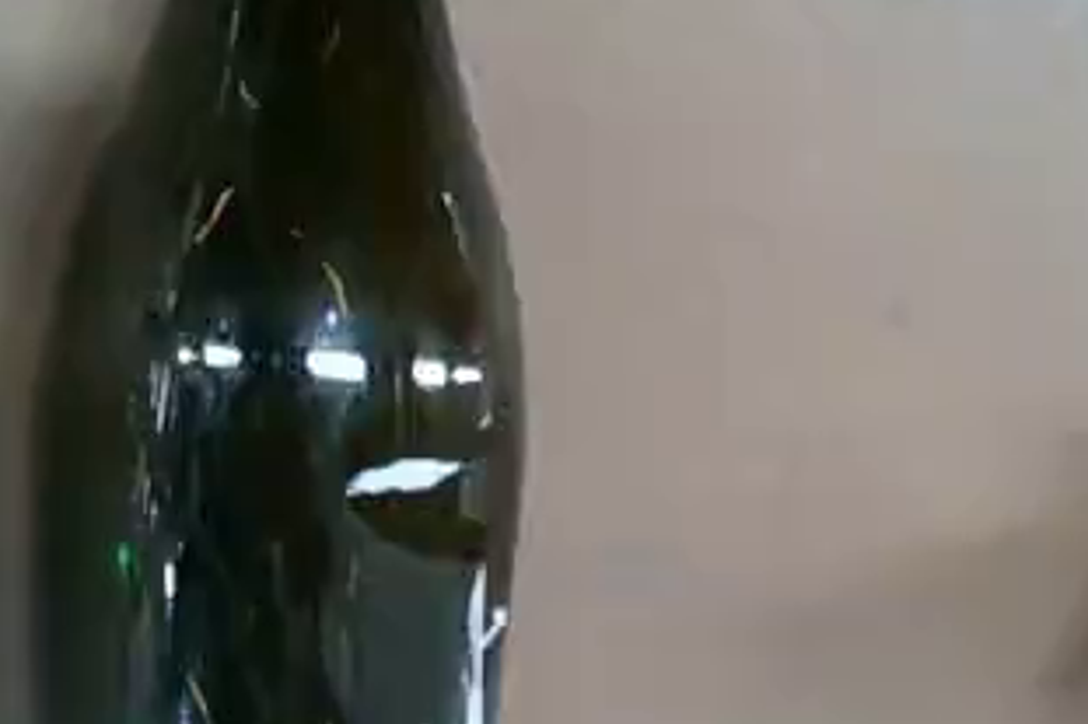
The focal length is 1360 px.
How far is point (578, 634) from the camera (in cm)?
34.7
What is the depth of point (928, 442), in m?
0.385
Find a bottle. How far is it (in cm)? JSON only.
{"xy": [274, 519], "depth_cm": 20.9}
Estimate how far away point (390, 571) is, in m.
0.214
